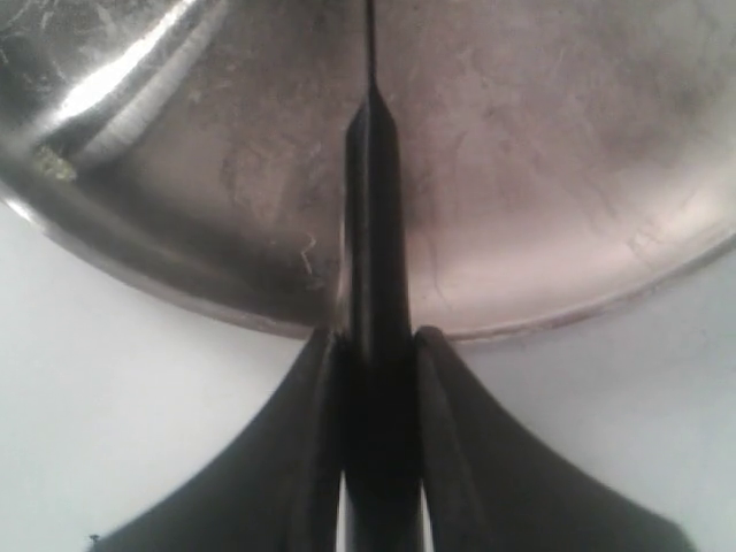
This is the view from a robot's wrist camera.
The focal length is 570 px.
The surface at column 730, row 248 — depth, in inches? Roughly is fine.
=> 6 in
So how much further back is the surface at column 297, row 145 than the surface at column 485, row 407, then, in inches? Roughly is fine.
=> 2 in
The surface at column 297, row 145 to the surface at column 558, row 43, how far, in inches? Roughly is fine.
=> 3 in
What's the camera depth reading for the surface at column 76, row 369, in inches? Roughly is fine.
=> 5 in
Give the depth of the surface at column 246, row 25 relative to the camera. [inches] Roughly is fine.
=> 5 in
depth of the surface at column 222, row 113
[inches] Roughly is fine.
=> 5 in
